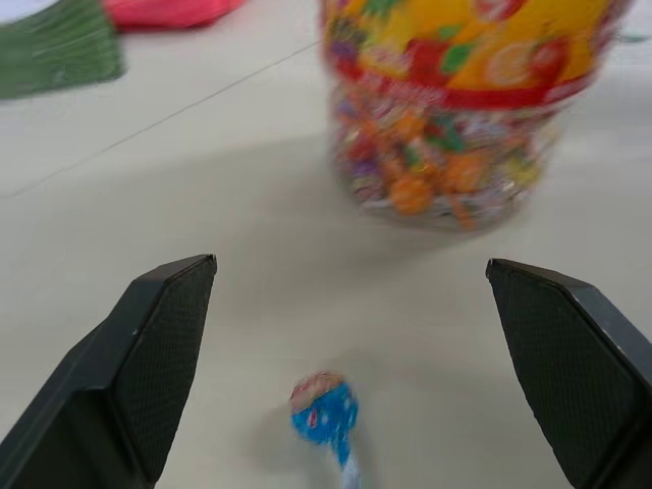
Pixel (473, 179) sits 7.6 inches from the camera.
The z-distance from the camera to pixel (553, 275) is 3.2 inches.
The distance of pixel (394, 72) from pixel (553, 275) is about 4.6 inches.
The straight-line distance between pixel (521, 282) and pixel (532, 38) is 4.0 inches.
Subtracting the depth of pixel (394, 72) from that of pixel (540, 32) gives -1.2 inches.
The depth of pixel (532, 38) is 5.5 inches.
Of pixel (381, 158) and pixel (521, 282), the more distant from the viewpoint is pixel (381, 158).
